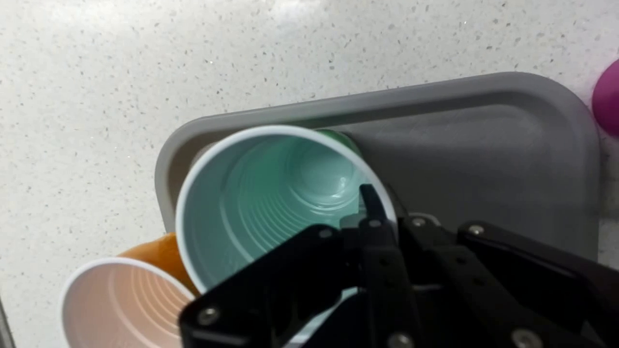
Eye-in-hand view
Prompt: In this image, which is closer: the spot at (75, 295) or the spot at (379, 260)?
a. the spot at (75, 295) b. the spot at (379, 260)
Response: b

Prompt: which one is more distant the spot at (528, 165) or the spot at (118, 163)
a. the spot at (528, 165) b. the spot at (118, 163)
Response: b

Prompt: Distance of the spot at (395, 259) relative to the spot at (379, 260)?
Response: 0.5 cm.

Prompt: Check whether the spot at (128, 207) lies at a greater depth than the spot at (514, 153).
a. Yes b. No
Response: a

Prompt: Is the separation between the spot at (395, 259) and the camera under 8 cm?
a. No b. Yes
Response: a

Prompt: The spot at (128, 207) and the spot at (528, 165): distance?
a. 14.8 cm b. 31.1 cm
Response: b

